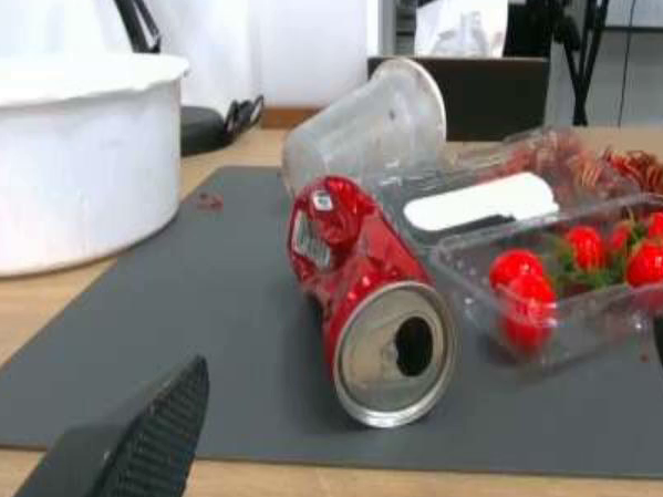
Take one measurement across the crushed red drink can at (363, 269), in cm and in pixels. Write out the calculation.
True size ≈ 13.3 cm
Endpoints: (331, 176), (416, 419)
Apparent size = √((416 - 331)² + (419 - 176)²) = 257 px
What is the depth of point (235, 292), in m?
0.341
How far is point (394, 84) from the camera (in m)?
0.481
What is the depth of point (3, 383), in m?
0.261
